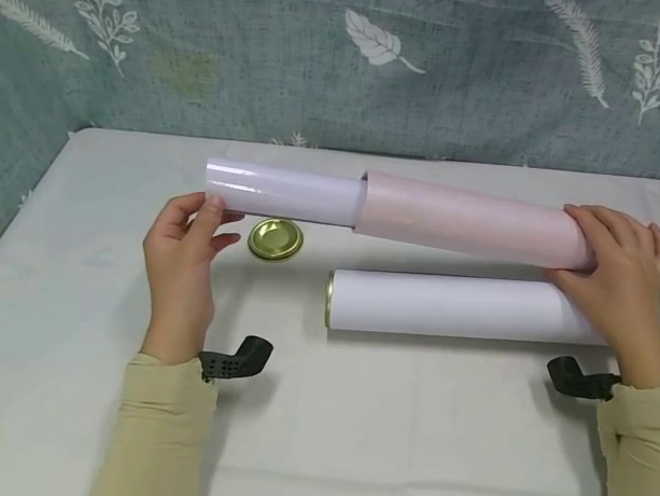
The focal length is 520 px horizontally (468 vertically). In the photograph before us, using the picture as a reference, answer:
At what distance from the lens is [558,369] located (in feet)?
1.500

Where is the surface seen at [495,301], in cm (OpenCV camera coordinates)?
(15.8, 5.7, 48.7)

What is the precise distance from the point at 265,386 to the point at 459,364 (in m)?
0.190

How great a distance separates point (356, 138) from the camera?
2.171 feet

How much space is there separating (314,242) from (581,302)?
0.953ft

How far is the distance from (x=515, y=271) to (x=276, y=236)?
0.265m

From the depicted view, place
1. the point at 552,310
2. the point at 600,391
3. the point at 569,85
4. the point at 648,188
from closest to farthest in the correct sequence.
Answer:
the point at 600,391 → the point at 552,310 → the point at 569,85 → the point at 648,188

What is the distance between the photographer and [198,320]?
0.441 meters

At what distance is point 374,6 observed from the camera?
535 millimetres

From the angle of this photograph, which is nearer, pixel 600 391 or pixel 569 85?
pixel 600 391

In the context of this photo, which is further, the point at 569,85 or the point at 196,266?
the point at 569,85

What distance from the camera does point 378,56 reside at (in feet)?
1.875

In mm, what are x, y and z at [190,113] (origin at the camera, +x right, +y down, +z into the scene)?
(-179, -192, 687)

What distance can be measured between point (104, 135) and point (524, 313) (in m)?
0.593

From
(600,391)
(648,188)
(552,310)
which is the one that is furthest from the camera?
(648,188)

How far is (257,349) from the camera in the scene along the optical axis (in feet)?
1.494

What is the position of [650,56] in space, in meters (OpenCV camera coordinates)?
(0.353, -0.233, 0.535)

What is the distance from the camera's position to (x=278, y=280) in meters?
0.577

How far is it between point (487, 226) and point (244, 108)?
378 mm

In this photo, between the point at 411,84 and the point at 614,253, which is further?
the point at 411,84

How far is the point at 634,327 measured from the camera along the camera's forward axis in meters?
0.418

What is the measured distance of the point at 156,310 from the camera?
440 millimetres

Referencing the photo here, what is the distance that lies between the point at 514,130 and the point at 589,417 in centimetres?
37.6
